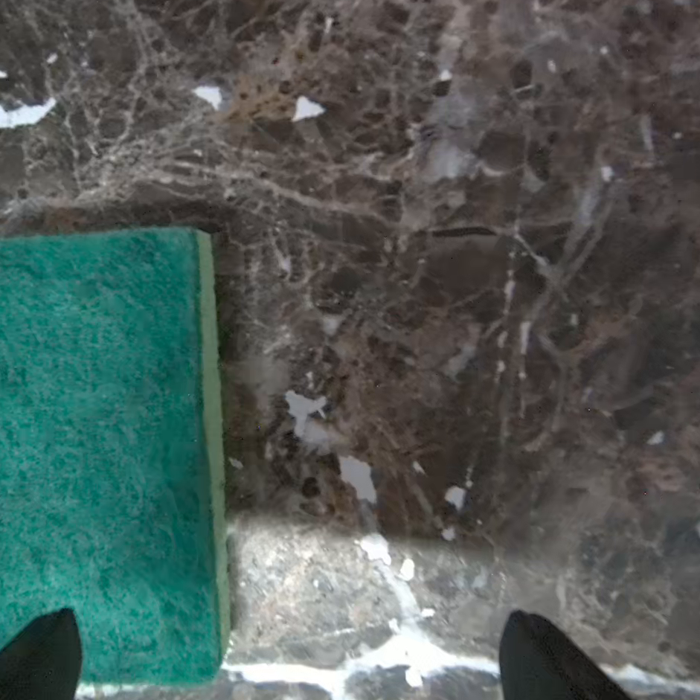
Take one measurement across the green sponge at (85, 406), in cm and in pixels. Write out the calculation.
Physical size: about 11.3 cm
Endpoints: (73, 236), (105, 682)
Apparent size = sqrt((105 - 73)^2 + (682 - 236)^2) = 447 px
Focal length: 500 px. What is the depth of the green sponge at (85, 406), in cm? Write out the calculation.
Distance = focal length * physical size / apparent size = 500 * 11.3 / 447 = 12.6 cm
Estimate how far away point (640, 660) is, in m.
0.14
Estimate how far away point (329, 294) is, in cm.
14.6
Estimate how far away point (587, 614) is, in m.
0.14
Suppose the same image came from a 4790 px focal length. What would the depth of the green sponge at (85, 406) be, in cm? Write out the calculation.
Distance = focal length * physical size / apparent size = 4790 * 11.3 / 447 = 121.1 cm
